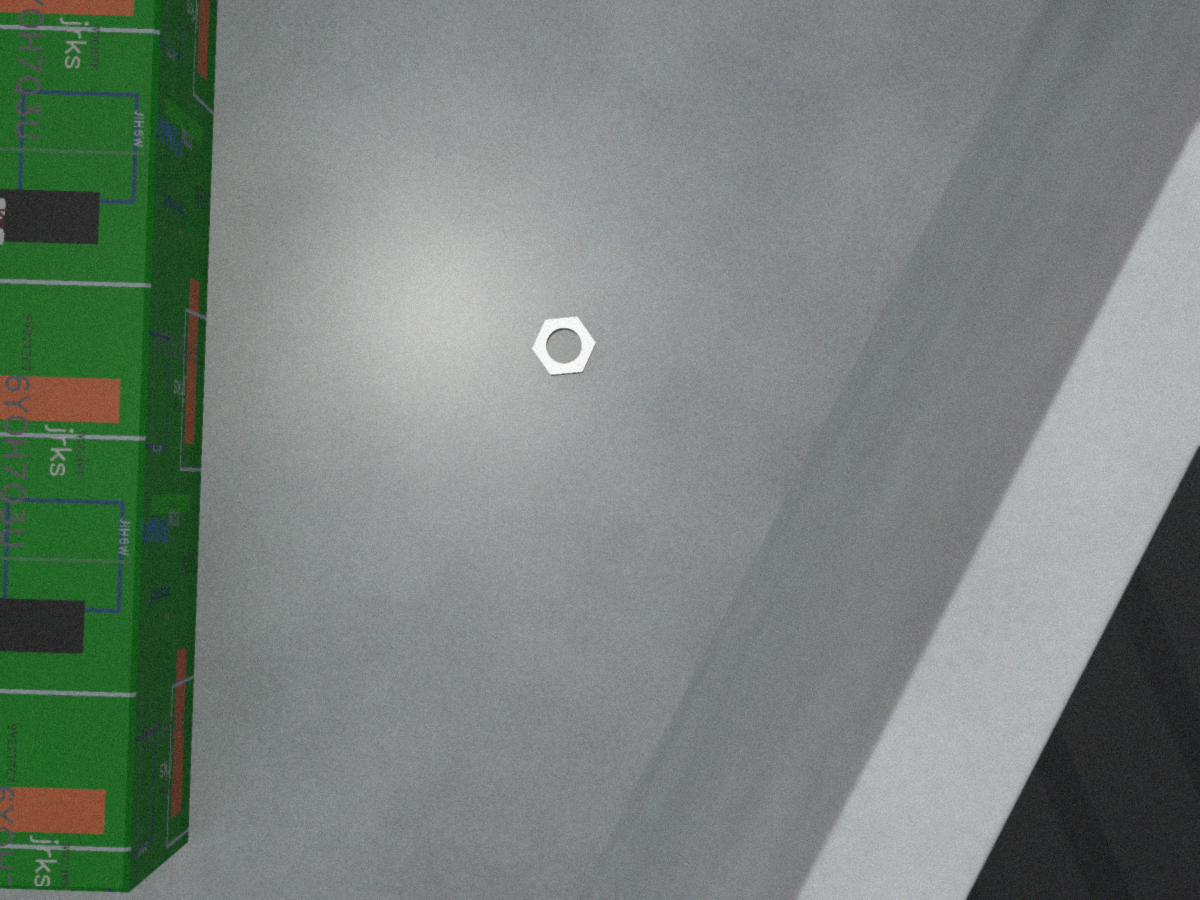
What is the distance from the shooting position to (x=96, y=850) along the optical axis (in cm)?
26.9

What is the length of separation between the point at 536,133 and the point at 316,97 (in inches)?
1.58

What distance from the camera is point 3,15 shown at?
0.27 m

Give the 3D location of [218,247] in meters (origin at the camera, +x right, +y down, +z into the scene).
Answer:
(-0.068, -0.036, 0.311)

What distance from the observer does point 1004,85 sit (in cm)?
30.3

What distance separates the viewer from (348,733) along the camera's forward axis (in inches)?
12.18

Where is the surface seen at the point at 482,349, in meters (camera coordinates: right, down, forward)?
(-0.021, -0.018, 0.311)

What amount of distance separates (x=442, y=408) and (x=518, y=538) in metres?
0.03

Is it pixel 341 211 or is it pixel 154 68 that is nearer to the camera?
pixel 154 68

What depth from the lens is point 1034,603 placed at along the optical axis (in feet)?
0.47

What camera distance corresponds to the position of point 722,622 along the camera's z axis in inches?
12.07

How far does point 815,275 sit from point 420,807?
0.388 feet

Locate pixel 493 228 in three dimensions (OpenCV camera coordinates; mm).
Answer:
(-19, -40, 311)

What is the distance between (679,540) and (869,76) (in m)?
0.09

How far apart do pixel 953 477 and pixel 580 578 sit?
14.8 centimetres

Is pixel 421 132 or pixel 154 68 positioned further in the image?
pixel 421 132

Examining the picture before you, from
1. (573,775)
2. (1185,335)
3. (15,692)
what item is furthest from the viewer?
(573,775)

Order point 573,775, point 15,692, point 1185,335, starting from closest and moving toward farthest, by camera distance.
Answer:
point 1185,335 < point 15,692 < point 573,775

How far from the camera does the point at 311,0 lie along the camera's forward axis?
31.2 cm

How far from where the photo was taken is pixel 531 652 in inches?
12.19

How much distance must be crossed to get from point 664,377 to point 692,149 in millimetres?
41

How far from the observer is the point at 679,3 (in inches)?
12.29
